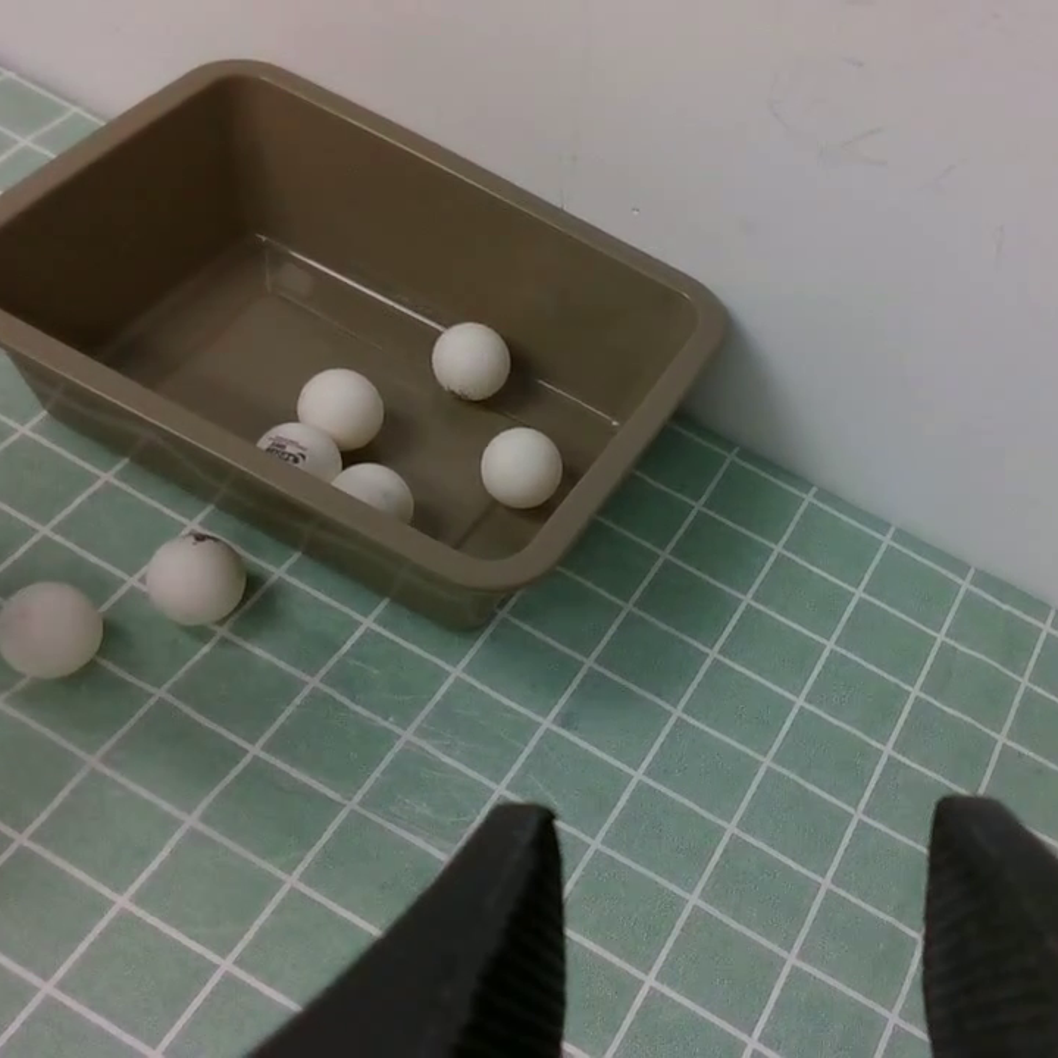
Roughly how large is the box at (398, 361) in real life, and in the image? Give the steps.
True size: about 30.2 cm
Edge pixels: (38, 170), (621, 480)
Apparent size = sqrt((621 - 38)^2 + (480 - 170)^2) = 660 px
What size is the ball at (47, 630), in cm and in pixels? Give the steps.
True size: about 3.8 cm
Edge pixels: (13, 596), (83, 666)
Apparent size = sqrt((83 - 13)^2 + (666 - 596)^2) = 99 px
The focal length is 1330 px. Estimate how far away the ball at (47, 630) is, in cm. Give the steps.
Depth = focal length * true size / apparent size = 1330 * 3.8 / 99 = 51.1 cm
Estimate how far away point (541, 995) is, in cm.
10.4
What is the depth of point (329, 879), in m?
0.536
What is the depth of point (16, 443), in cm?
62.7
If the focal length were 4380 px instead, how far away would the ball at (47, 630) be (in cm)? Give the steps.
Depth = focal length * true size / apparent size = 4380 * 3.8 / 99 = 168.1 cm
